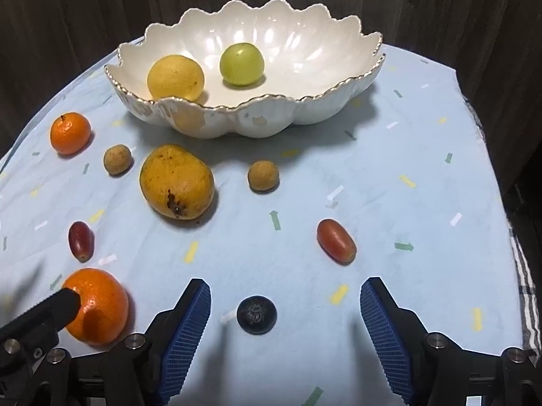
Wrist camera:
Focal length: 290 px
Operator: Set the gripper width for the blueberry: how wide is it?
Robot: 0.9 inches
Operator: Along the viewing direction, how far away is the blueberry?
Options: 5.8 inches | 15.8 inches | 9.6 inches
Robot: 5.8 inches
